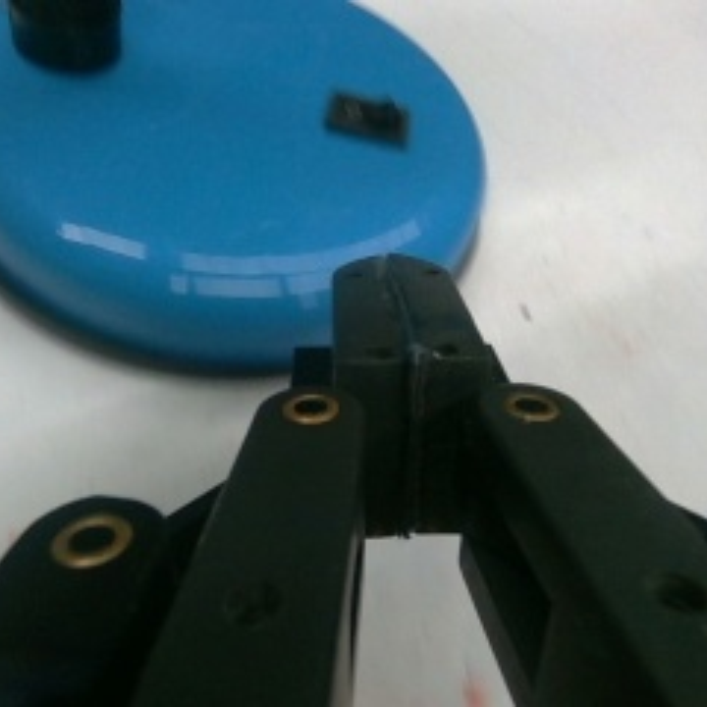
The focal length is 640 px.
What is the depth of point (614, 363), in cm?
17.2
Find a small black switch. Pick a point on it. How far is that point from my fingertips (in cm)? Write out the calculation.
Where the fingertips would meet: at (379, 326), depth ≈ 10.8 cm
Small black switch: at (369, 116), depth ≈ 16.6 cm
Ahead = object depth - fingertip depth = 16.6 - 10.8 = 5.8 cm
Right of the fingertips ≈ 0.0 cm
Down from the fingertips ≈ -5.7 cm
Total distance = √(ahead² + right² + down²) = √(5.8² + 0.0² + (-5.7)²) = 8.1 cm
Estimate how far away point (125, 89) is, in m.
0.153
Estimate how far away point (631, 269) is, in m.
0.195
